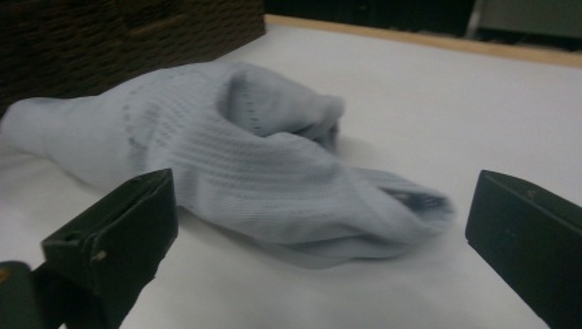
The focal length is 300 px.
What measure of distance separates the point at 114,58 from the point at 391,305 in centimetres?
35.7

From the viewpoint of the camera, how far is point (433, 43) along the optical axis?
0.47m

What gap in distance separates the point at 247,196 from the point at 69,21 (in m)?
0.29

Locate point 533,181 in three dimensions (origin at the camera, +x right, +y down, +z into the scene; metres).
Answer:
(0.177, 0.013, 0.215)

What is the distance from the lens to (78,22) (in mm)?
292

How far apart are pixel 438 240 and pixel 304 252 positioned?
8.5cm

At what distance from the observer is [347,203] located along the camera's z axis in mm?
151

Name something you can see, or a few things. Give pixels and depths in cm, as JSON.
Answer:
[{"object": "garment", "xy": [240, 165], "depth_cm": 14.1}]

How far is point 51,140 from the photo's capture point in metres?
0.20

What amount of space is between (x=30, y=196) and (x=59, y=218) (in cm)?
4.8

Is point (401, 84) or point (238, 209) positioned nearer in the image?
point (238, 209)

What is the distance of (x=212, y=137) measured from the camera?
13.9 cm

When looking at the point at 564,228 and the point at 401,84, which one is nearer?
the point at 564,228

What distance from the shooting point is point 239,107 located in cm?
15.7

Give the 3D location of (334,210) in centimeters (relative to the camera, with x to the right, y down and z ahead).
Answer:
(2.2, 2.3, 14.8)

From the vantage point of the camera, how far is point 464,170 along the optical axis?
22.9cm

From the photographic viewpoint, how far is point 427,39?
18.92 inches
